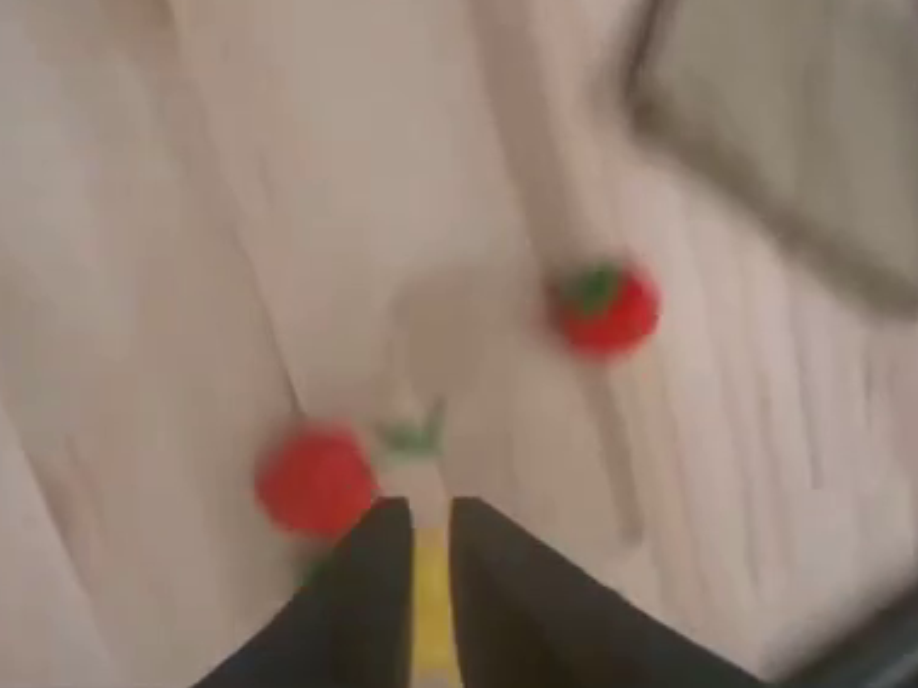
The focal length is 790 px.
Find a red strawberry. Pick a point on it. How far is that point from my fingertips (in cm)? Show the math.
Where the fingertips would meet: pixel (440, 521), depth ~ 10.9 cm
Red strawberry: pixel (604, 299), depth ~ 30.7 cm
Ahead = object depth - fingertip depth = 30.7 - 10.9 = 19.8 cm
Right of the fingertips ~ 8.3 cm
Down from the fingertips ~ -5.3 cm
Straight-line distance = sqrt(ahead**2 + right**2 + down**2) = sqrt(19.8**2 + 8.3**2 + (-5.3)**2) = 22.1 cm
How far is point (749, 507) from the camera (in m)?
0.410
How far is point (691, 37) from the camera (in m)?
0.333
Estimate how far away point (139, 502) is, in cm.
28.2
